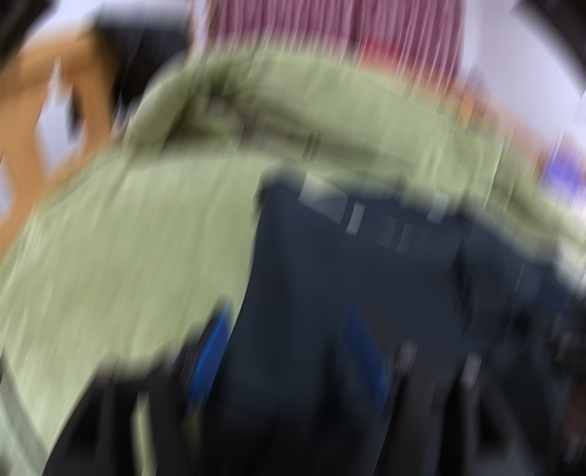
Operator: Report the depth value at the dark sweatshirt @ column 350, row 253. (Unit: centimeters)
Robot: 22.6
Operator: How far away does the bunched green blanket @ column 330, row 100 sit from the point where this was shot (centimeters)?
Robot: 42.3
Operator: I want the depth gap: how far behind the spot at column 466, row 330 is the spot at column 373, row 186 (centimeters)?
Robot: 19.3
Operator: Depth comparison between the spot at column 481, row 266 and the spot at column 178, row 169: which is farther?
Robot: spot at column 178, row 169
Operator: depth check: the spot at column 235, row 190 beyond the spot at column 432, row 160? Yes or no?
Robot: No.
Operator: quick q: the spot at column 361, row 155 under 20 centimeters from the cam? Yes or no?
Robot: No.
